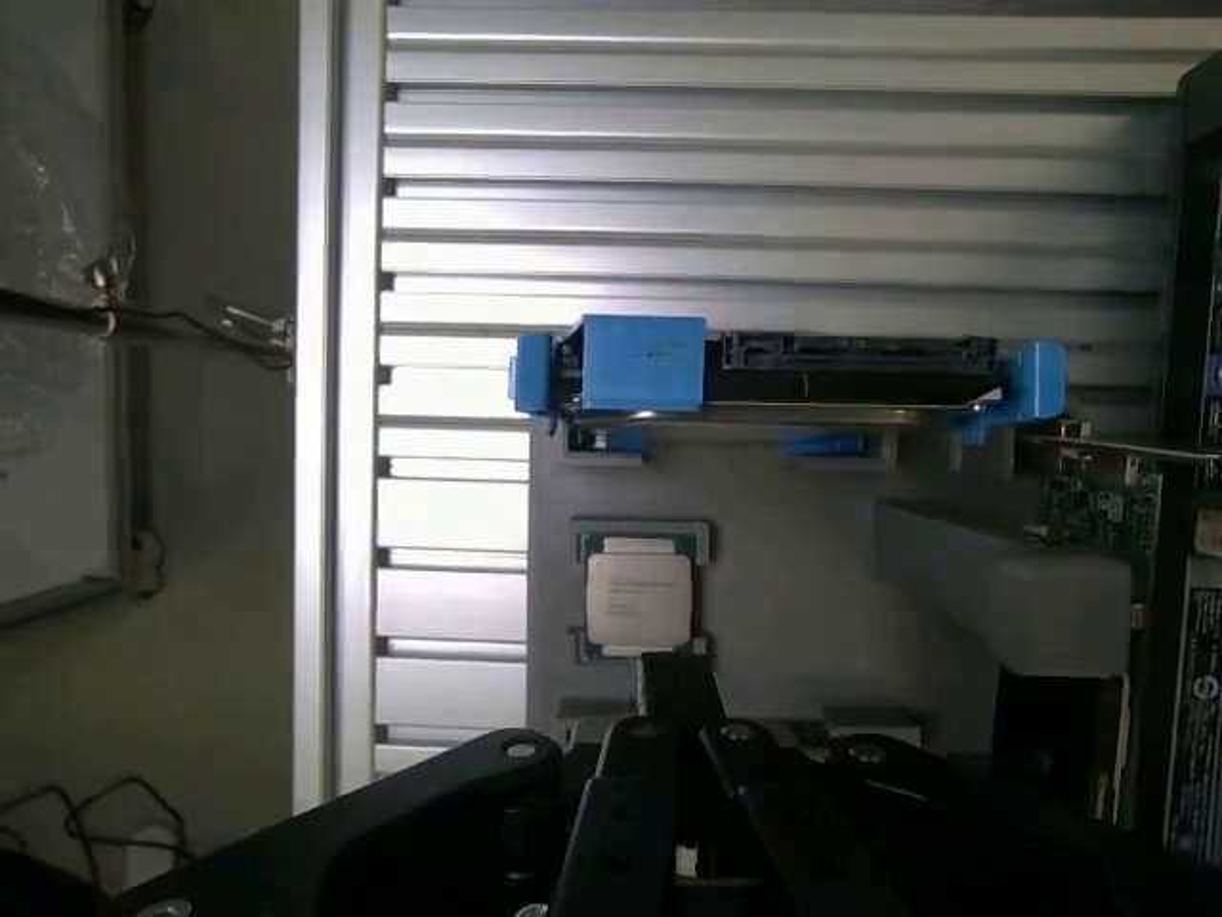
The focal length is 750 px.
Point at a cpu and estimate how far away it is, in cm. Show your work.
Pixel: (642, 595)
Opposite edges: (585, 597), (694, 597)
Apparent size = 694 - 585 = 109 px
True size: about 4.4 cm
Depth = focal length * true size / apparent size = 750 * 4.4 / 109 = 30.3 cm
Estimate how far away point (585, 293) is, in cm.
31.9
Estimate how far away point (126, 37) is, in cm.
112.3
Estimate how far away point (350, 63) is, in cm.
31.8
